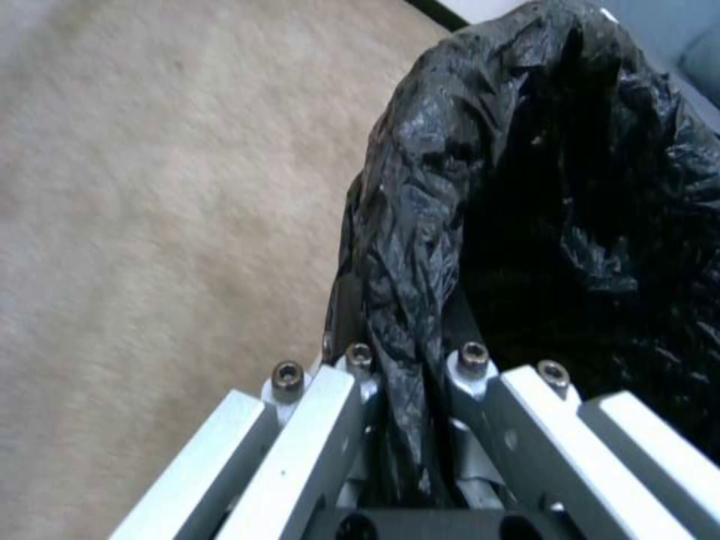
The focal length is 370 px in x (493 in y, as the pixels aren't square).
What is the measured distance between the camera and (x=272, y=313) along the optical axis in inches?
17.65

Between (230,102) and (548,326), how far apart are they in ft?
1.805

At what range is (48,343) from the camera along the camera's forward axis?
1.082ft

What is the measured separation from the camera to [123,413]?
33.1 cm

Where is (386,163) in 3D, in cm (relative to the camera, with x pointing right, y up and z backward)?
(0.9, 2.6, -12.0)

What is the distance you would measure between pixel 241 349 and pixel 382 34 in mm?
842

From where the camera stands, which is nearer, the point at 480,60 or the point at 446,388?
the point at 446,388

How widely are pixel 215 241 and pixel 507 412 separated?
43.8 cm

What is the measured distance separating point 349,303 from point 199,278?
0.365 metres

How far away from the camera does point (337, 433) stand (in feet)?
0.260

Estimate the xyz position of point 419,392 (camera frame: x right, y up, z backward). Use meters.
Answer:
(0.015, -0.024, -0.094)

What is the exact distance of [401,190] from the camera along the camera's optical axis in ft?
0.377

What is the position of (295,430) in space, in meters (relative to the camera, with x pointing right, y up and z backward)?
(-0.013, -0.025, -0.075)

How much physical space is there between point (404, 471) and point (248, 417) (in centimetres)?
3.9

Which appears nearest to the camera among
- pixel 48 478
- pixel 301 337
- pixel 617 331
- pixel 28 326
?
pixel 617 331

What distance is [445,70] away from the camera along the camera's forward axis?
0.137 m

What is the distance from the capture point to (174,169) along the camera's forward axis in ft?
1.585

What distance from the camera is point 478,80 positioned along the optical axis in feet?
0.447

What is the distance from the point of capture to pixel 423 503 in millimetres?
90

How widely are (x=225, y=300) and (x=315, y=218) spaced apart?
0.180m

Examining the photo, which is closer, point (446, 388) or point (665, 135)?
point (446, 388)

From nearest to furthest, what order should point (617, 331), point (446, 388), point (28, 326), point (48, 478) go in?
point (446, 388)
point (617, 331)
point (48, 478)
point (28, 326)

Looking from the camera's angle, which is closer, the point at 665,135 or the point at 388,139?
the point at 388,139
